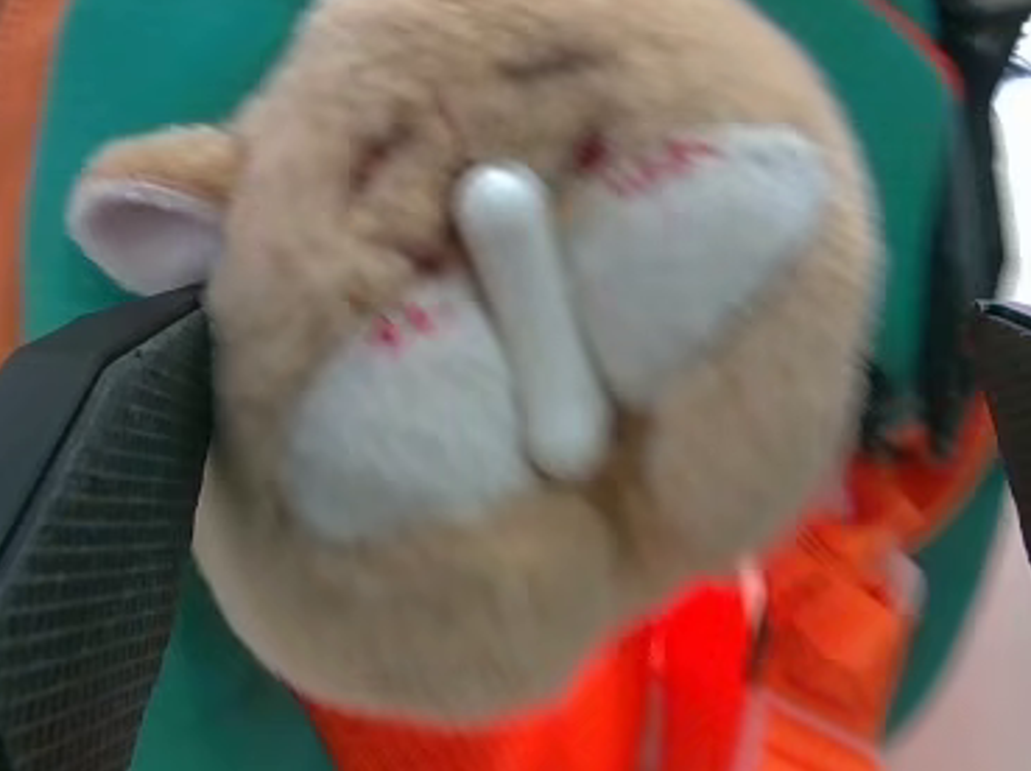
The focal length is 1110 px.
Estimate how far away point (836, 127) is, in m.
0.10
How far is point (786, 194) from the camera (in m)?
0.09
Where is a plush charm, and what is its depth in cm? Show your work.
Location: (529, 395)
Opposite edges: (302, 29), (687, 581)
Apparent span = √((687 - 302)² + (581 - 29)²) = 673 px
True span ≈ 6.0 cm
Depth = focal length × true span / apparent span = 1110 × 6.0 / 673 = 9.9 cm
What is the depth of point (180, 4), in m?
0.12
